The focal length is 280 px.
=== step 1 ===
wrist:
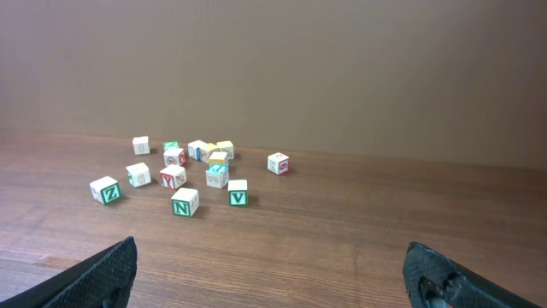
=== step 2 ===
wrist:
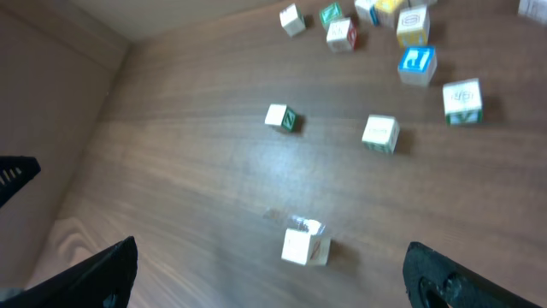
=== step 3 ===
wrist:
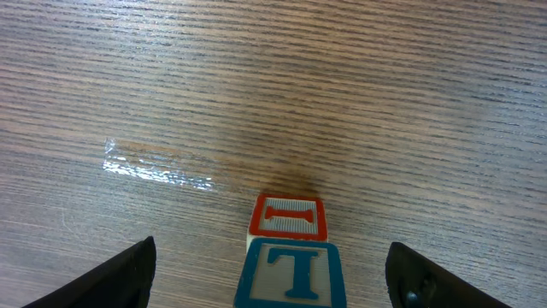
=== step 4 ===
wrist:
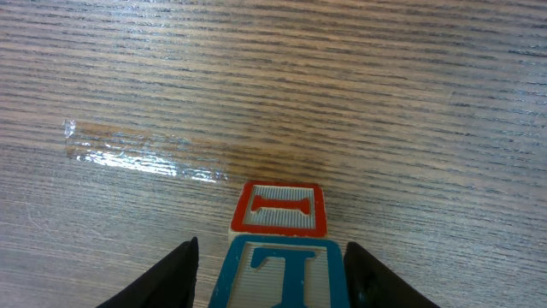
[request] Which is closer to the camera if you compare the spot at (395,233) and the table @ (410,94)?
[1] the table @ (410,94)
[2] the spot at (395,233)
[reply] 1
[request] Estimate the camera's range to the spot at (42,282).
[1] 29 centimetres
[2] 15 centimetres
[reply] 2
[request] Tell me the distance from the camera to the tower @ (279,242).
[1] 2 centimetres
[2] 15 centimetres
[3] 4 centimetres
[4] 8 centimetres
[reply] 4
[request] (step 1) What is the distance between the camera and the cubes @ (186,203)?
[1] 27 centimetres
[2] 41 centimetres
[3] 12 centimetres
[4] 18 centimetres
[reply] 2
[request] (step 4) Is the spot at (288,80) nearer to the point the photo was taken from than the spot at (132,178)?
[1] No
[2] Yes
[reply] 2
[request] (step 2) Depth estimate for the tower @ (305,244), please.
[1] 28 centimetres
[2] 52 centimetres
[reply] 1
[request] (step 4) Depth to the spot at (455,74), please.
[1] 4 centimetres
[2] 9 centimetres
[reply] 2
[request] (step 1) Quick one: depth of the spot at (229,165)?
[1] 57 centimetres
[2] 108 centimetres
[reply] 1
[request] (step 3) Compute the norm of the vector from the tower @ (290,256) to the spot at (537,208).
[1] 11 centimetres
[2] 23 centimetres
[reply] 1
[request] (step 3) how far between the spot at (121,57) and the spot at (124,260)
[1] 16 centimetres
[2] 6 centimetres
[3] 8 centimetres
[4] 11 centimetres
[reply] 3
